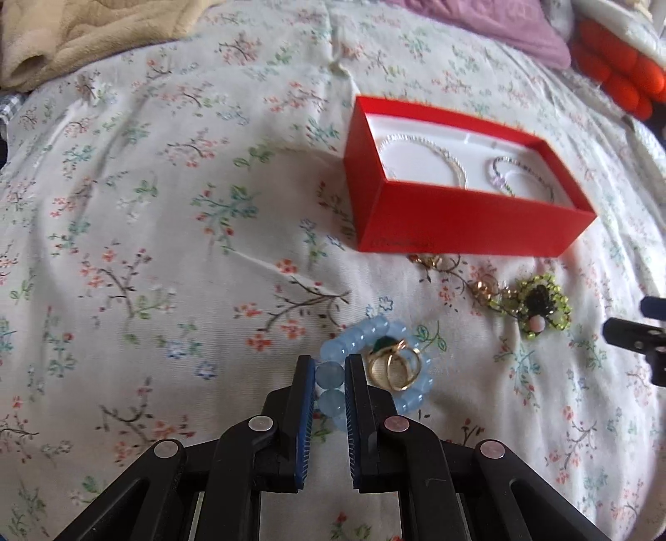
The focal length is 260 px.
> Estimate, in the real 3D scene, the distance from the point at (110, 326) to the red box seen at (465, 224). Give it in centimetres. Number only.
21.5
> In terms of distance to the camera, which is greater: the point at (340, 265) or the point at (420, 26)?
point at (420, 26)
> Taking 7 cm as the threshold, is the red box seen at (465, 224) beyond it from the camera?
Yes
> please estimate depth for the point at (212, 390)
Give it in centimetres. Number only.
13.4
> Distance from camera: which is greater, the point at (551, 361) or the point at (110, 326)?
point at (551, 361)
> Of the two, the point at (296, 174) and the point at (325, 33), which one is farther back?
point at (325, 33)
